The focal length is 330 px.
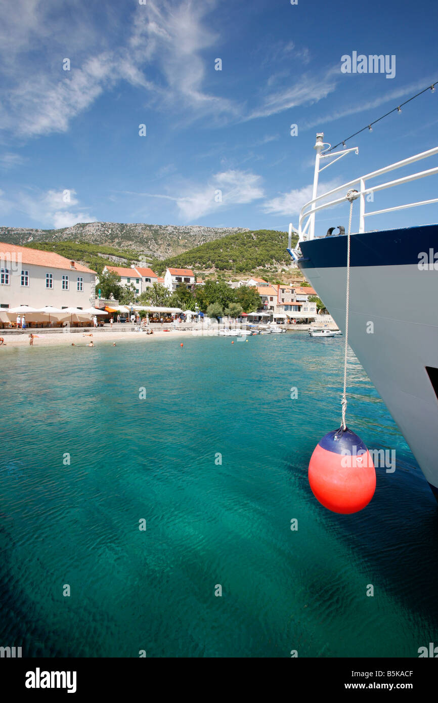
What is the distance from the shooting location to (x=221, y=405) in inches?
650

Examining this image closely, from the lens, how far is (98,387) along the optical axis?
19297 mm

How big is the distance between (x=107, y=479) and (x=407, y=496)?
792 cm

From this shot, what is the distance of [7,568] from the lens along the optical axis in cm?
601

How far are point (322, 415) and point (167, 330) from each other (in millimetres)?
42731

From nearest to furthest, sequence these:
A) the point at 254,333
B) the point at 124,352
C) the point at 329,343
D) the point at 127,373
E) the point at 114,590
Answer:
the point at 114,590
the point at 127,373
the point at 124,352
the point at 329,343
the point at 254,333

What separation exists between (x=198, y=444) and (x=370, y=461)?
7659 mm

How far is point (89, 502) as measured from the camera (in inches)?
318

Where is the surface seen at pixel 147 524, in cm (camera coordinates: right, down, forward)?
(-158, 381, 728)

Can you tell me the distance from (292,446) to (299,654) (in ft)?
23.1

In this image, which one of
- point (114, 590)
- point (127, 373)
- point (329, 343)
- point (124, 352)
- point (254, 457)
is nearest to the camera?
point (114, 590)

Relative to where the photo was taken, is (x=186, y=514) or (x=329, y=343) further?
(x=329, y=343)

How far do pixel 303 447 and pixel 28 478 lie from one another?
27.7ft

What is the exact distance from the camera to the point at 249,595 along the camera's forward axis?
5.45 metres

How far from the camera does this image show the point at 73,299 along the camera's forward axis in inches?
1829

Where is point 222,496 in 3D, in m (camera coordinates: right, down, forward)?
(0.08, 3.67, 8.36)

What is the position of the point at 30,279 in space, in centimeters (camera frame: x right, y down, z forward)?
(-2358, -893, 4119)

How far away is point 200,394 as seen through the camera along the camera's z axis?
61.0ft

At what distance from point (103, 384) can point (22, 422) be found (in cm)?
682

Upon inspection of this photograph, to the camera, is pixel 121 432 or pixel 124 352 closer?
pixel 121 432

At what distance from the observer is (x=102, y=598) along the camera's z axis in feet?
17.7

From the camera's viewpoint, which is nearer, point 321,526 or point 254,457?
point 321,526
